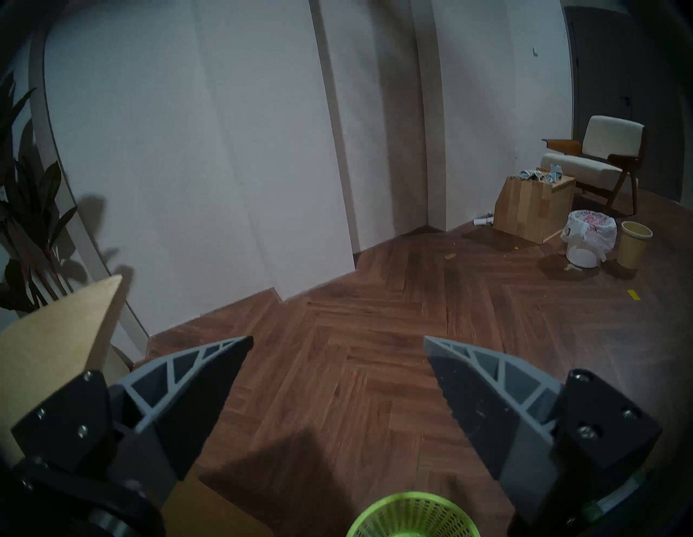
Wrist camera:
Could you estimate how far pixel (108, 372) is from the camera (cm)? It's roughly 99.3 cm from the lens.
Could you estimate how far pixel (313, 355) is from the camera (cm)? It's roughly 110.6 cm from the lens.
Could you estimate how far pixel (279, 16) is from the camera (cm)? It's roughly 97.3 cm from the lens.
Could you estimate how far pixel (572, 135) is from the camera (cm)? It's roughly 284.2 cm from the lens.
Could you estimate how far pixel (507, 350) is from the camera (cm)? It's roughly 94.8 cm from the lens.
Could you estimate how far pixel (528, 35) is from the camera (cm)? It's roughly 193.9 cm from the lens.
